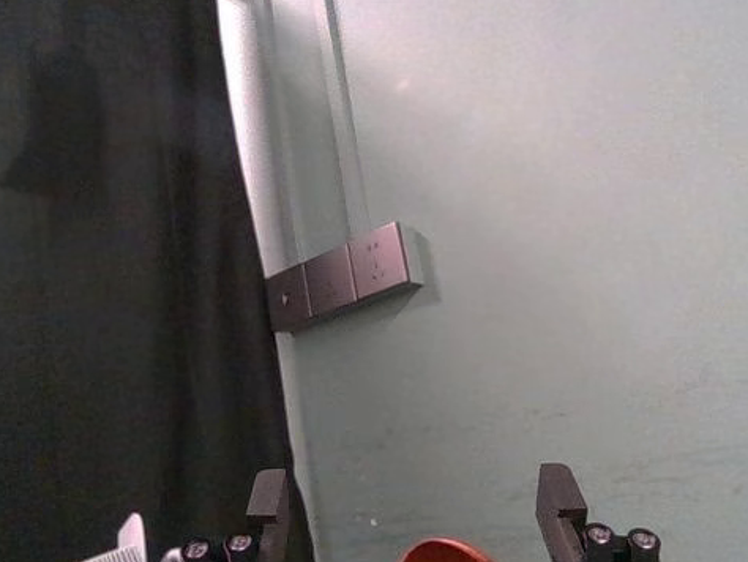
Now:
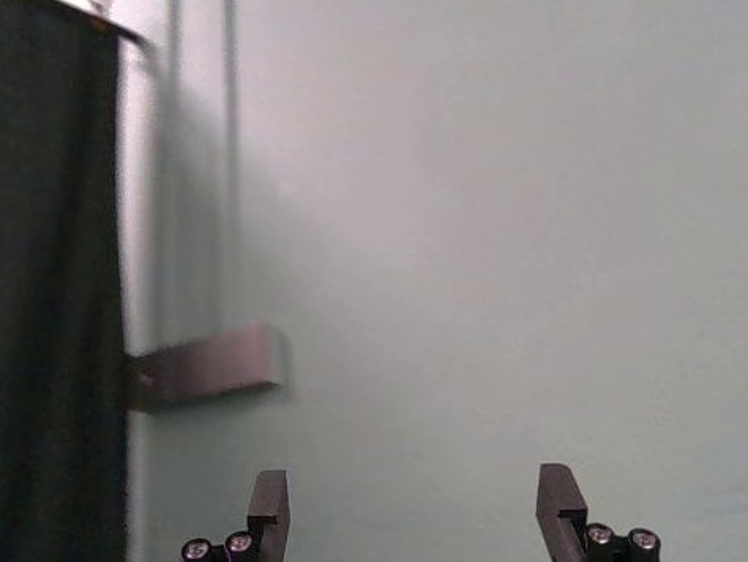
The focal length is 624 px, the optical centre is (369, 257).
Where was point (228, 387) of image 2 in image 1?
[370, 294]
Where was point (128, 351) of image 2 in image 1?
[265, 274]
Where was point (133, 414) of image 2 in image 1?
[279, 335]
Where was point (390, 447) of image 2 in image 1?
[553, 332]
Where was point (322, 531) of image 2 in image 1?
[488, 427]
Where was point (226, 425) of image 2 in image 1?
[372, 335]
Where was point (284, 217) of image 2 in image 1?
[403, 115]
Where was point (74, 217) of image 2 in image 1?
[193, 151]
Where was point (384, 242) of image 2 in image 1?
[517, 119]
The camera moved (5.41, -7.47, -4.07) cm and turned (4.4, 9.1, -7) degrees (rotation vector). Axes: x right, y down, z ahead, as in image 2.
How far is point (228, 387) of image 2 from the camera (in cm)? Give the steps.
Match in image 1: (370, 294)
Lens distortion: small
With the camera's turn undone = (370, 294) rotated by (-4.4, -9.1, 7) degrees = (262, 337)
Parallax in y = 337 - 387 = -50 px
Pixels from centre = 337 - 257 = 80 px
Depth = (focal length × move down - pixels from centre × move ahead) / parallax = (624 × (-7.47) - 80 × (-4.07)) / (-50) = (-4661.28 - (-325.6)) / (-50) = -4335.68 / (-50) = 86.7 cm
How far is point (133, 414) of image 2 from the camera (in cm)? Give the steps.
Match in image 1: (279, 335)
Lens distortion: small
With the camera's turn undone = (279, 335) rotated by (-4.4, -9.1, 7) degrees = (160, 370)
Parallax in y = 370 - 414 = -44 px
Pixels from centre = 370 - 257 = 113 px
Depth = (focal length × move down - pixels from centre × move ahead) / parallax = (624 × (-7.47) - 113 × (-4.07)) / (-44) = (-4661.28 - (-459.91)) / (-44) = -4201.37 / (-44) = 95.5 cm
